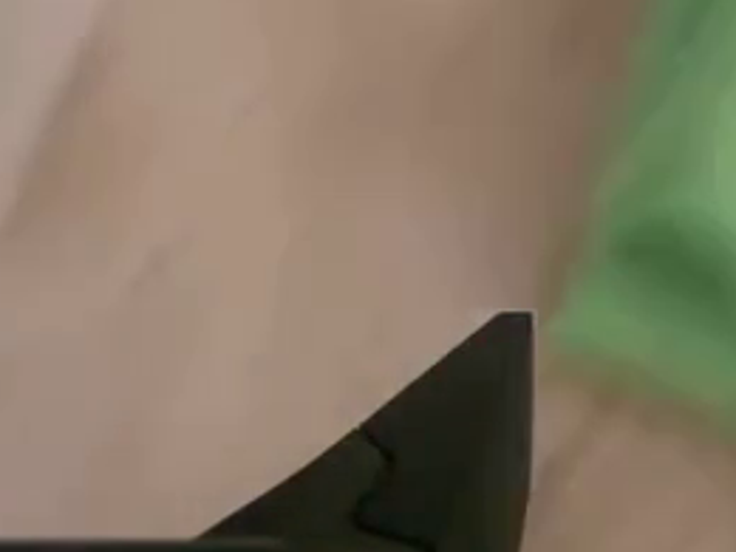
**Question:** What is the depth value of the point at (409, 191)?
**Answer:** 17.3 cm

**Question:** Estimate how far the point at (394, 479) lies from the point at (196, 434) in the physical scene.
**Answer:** 9.6 cm

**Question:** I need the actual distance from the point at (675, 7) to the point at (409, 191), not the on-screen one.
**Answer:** 7.2 cm

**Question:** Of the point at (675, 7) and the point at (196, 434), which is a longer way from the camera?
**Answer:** the point at (675, 7)

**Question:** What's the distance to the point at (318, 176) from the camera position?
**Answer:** 17.2 cm

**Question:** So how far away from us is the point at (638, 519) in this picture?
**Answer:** 15.9 cm

